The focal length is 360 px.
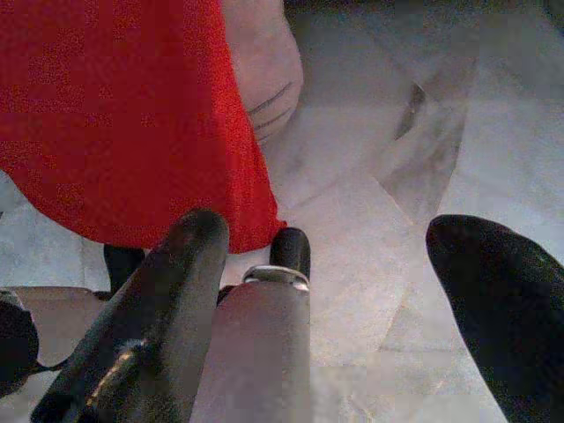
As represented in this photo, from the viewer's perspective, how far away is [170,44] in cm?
26.4

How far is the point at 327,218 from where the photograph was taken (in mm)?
616

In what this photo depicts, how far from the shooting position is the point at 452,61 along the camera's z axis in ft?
2.007

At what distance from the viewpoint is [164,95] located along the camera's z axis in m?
0.302

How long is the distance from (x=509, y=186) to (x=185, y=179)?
0.532 m

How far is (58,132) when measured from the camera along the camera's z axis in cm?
34.0

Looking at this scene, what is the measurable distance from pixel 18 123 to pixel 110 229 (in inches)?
8.52

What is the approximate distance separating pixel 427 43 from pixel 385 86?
0.339ft

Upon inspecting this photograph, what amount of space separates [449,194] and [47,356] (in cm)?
58.8

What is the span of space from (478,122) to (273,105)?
0.358m

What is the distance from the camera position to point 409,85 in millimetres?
614

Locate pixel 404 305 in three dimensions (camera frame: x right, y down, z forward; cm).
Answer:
(20.3, 17.3, 59.7)

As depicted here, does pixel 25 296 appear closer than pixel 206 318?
No

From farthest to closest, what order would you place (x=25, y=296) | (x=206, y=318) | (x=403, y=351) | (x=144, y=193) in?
(x=403, y=351) → (x=144, y=193) → (x=25, y=296) → (x=206, y=318)

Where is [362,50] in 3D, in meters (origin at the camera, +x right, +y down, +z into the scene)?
(0.137, -0.261, 0.618)

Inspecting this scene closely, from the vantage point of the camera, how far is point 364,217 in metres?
0.611

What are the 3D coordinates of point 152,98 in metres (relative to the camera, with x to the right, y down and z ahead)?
(-0.112, -0.089, 0.305)

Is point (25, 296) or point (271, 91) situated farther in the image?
point (271, 91)

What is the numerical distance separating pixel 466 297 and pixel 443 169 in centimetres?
57.6

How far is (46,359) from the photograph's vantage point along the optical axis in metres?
0.308

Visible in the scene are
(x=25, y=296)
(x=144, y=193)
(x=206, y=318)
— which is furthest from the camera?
(x=144, y=193)

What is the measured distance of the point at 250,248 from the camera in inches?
23.41

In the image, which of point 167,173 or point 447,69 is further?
point 447,69
